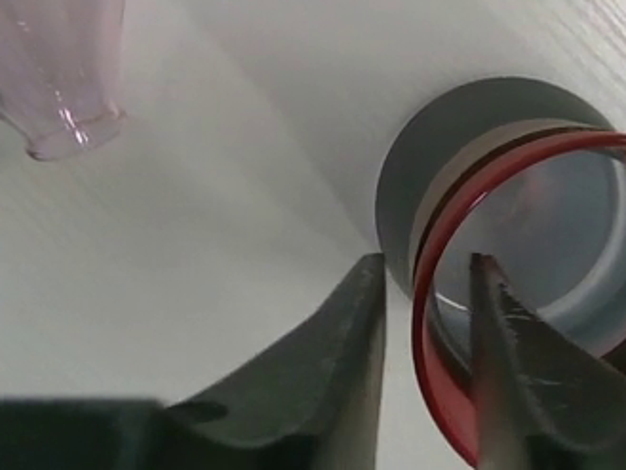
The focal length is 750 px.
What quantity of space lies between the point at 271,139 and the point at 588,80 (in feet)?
0.367

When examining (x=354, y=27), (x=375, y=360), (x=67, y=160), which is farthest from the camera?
(x=67, y=160)

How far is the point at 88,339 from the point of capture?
283 millimetres

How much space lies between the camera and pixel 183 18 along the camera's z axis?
0.255 meters

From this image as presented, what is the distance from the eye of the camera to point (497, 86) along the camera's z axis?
24.6 cm

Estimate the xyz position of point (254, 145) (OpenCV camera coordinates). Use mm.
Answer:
(-20, -31, 262)

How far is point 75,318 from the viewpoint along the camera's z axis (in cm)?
28.1

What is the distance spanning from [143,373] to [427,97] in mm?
141

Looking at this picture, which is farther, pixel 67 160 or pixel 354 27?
pixel 67 160

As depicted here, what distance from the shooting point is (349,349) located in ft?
0.329

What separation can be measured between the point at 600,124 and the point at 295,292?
122 mm

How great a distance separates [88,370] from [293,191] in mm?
99

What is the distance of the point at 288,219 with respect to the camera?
26.5cm

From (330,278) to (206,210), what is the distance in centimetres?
4.9

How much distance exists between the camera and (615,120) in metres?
0.245

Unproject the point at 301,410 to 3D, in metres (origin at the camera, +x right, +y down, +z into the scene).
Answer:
(-0.001, 0.018, 0.079)

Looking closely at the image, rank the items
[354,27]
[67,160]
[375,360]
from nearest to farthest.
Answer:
1. [375,360]
2. [354,27]
3. [67,160]

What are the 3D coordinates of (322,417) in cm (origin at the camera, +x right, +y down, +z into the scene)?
(0.1, 1.9, 7.9)

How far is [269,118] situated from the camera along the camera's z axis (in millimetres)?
259

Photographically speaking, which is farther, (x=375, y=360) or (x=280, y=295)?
(x=280, y=295)

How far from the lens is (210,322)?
27.6 centimetres

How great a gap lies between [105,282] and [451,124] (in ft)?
0.438

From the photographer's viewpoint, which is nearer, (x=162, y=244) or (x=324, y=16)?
(x=324, y=16)
